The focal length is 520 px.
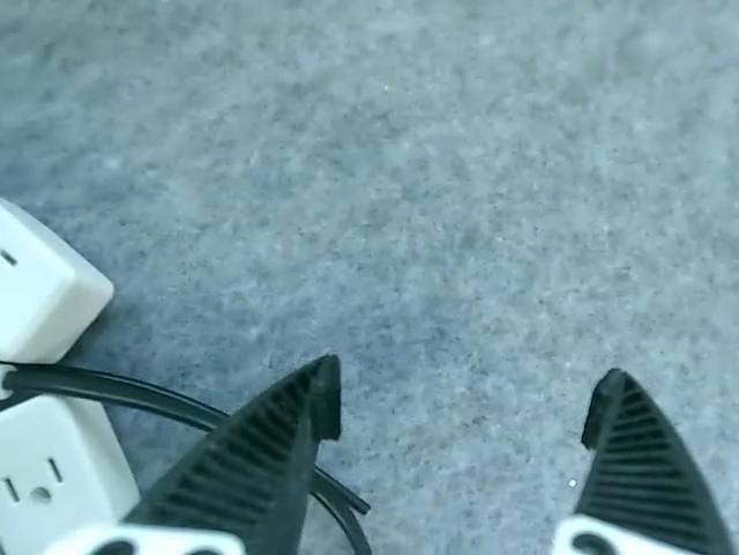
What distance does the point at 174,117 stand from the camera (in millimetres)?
174

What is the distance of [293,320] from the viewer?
6.49 inches

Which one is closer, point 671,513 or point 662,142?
point 671,513

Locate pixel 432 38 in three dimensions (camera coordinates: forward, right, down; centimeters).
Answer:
(18.0, 1.7, -8.2)

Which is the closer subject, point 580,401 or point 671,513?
point 671,513

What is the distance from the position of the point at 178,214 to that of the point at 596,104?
0.475 ft

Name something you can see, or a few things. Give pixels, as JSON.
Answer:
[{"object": "black cord", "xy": [174, 398]}]

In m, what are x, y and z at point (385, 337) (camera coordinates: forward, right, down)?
(0.165, 0.000, 0.019)

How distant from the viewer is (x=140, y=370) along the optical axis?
162 mm

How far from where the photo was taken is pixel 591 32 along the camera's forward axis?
0.18 metres

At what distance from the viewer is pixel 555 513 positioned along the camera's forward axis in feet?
0.52

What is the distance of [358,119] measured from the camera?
0.574 ft

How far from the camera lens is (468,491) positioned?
0.16m

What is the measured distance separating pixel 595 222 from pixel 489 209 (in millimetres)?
35

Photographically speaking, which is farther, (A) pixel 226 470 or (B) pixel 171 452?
(B) pixel 171 452

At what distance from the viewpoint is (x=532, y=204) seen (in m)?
0.17

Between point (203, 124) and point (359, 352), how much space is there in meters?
0.09
